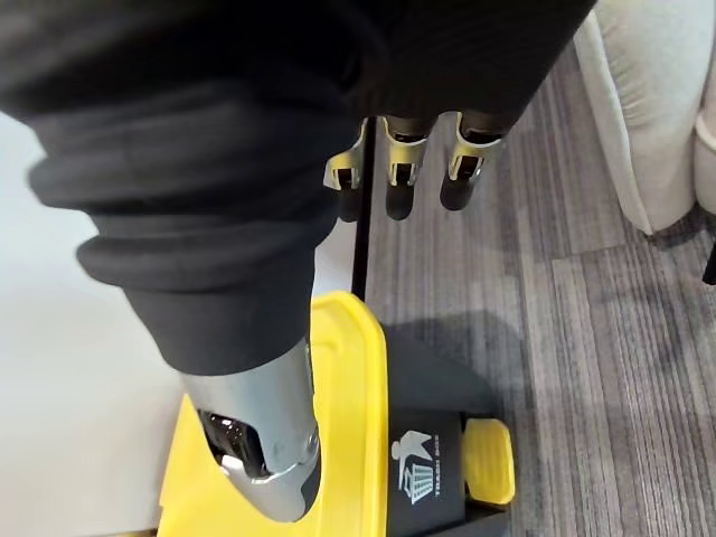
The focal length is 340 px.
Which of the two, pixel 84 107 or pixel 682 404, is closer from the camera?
pixel 84 107

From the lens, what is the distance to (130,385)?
452 millimetres

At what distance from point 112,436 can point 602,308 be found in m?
0.734

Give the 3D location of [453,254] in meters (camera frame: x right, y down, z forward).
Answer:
(0.240, -0.061, 0.775)

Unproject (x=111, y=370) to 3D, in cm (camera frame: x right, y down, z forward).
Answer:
(-30.9, 11.7, 44.0)

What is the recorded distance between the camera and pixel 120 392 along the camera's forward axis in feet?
1.450

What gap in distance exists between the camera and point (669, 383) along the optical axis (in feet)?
1.515

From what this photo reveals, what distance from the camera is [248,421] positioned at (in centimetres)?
6.6

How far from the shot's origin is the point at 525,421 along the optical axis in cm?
56.1

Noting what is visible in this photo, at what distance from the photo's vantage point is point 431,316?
0.757 metres

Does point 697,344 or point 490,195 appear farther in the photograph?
point 490,195

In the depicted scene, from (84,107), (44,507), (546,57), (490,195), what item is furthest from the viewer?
(490,195)

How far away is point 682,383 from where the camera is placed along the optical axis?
1.485 feet

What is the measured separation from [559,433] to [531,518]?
0.133 meters

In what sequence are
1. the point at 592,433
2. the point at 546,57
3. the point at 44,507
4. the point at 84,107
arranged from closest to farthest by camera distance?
the point at 84,107 < the point at 546,57 < the point at 44,507 < the point at 592,433

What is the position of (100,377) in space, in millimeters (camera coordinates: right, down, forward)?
(-316, 123, 430)

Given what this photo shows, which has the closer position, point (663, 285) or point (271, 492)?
point (271, 492)

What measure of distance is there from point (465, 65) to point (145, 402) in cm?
53.7

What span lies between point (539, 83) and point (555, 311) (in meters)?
0.607

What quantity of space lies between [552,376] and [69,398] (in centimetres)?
68.8

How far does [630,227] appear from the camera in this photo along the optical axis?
0.558 meters

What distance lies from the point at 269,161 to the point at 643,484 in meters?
0.635

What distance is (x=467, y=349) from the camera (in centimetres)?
67.2
